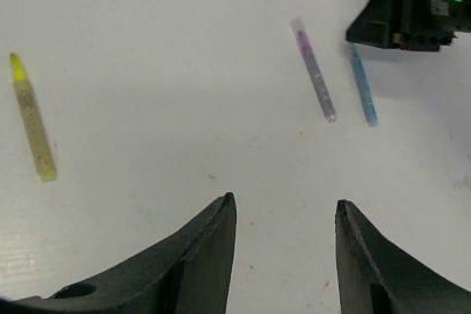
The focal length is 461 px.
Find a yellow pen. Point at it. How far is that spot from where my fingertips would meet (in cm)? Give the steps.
Where the fingertips would meet: at (286, 208), depth ≈ 14.9 cm
Yellow pen: at (32, 118), depth ≈ 35.4 cm
Forward = object depth - fingertip depth = 35.4 - 14.9 = 20.5 cm
Right of the fingertips ≈ -20.6 cm
Down from the fingertips ≈ -4.5 cm
Distance = √(forward² + right² + down²) = √(20.5² + (-20.6)² + (-4.5)²) = 29.4 cm
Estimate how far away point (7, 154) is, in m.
0.341
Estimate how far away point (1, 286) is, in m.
0.316
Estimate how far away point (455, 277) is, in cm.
51.2
